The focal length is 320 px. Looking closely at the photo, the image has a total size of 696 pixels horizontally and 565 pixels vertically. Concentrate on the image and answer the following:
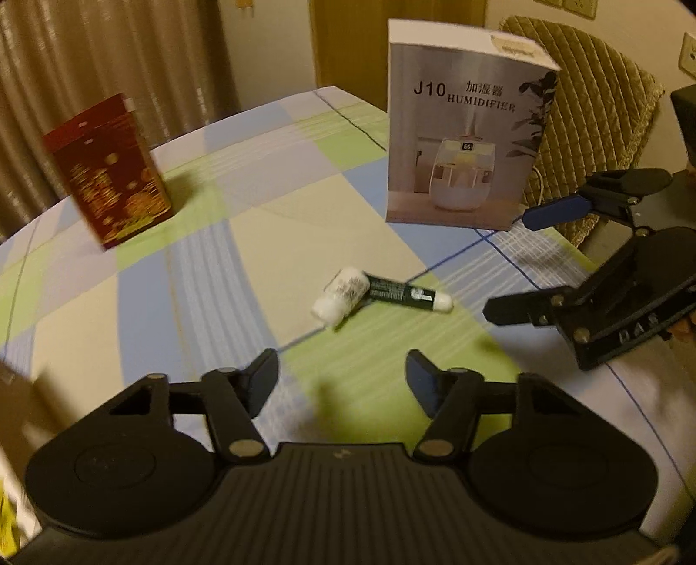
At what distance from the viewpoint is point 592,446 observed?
0.048 metres

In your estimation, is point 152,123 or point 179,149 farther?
point 152,123

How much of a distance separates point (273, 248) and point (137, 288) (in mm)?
154

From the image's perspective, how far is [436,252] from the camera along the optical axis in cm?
30.1

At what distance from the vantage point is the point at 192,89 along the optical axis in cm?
111.0

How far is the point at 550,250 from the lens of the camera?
29.4cm

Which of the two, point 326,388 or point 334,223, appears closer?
point 326,388

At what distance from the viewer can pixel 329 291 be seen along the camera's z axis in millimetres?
249

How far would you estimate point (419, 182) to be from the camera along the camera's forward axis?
0.281m

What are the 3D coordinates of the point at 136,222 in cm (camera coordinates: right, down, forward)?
(-24.6, -6.6, 33.1)

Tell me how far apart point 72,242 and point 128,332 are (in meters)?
0.230

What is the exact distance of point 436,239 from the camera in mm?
311

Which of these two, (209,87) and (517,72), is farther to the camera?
(209,87)

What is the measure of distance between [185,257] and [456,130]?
0.942 ft

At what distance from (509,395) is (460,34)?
0.254 metres

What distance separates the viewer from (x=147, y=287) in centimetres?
29.4

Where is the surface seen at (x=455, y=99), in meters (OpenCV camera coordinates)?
(0.087, -0.136, 0.211)

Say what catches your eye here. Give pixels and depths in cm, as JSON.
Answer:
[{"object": "green tube", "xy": [402, 297], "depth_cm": 26.1}, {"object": "white bottle", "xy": [340, 295], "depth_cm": 24.6}]
